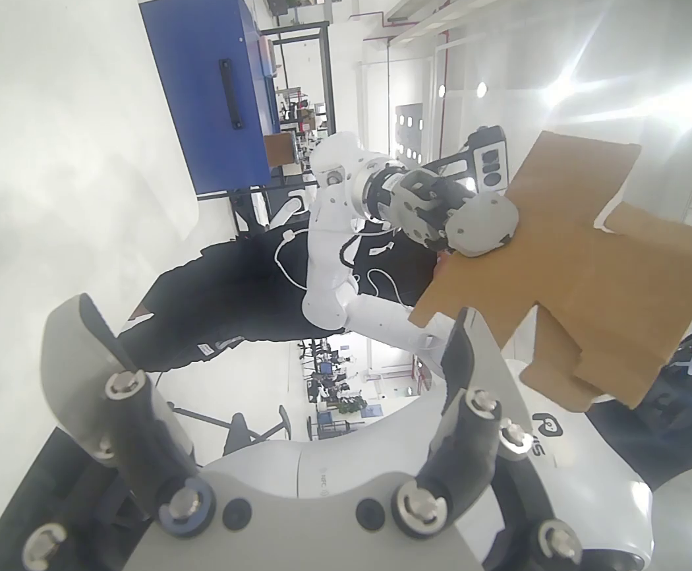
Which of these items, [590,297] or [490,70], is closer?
[590,297]

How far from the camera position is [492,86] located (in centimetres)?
546.7

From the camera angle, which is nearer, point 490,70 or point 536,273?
point 536,273

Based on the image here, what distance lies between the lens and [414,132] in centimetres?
722.0

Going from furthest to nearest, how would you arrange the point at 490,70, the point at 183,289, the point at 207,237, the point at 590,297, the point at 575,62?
the point at 490,70, the point at 575,62, the point at 207,237, the point at 183,289, the point at 590,297

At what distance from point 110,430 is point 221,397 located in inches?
101.10

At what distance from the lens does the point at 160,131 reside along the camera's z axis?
51.5 centimetres

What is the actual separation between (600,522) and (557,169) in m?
0.362

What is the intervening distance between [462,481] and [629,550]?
446mm

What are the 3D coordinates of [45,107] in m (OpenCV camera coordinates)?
(-0.294, -0.178, 0.267)

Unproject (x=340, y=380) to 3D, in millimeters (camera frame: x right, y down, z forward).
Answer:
(-112, 1937, 6397)

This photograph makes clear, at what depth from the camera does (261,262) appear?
2.968 ft

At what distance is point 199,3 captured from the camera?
59.7 cm

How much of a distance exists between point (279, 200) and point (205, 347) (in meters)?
2.946

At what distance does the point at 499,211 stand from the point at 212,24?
714mm

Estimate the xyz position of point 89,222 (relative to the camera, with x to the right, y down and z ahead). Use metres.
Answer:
(-0.284, -0.071, 0.316)

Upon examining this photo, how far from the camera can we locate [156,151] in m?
0.491

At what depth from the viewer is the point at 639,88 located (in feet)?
11.407

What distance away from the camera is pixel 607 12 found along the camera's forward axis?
3.604 metres

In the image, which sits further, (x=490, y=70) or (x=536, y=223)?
(x=490, y=70)

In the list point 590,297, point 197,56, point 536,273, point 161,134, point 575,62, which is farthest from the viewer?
point 575,62

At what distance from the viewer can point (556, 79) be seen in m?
4.393

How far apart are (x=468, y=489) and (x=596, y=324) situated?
199 mm
